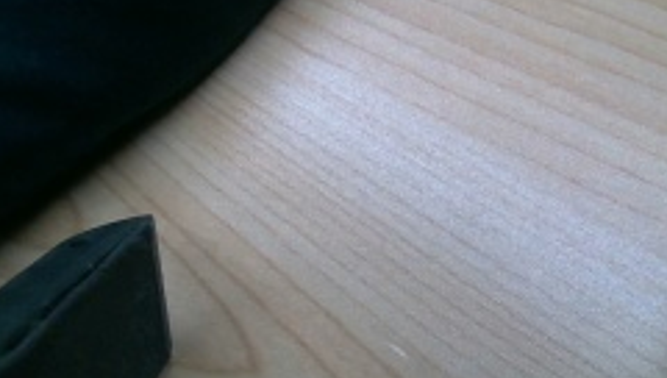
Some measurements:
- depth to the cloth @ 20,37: 9.4 cm.
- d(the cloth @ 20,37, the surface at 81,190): 3.0 cm.
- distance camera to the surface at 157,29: 10.6 cm.
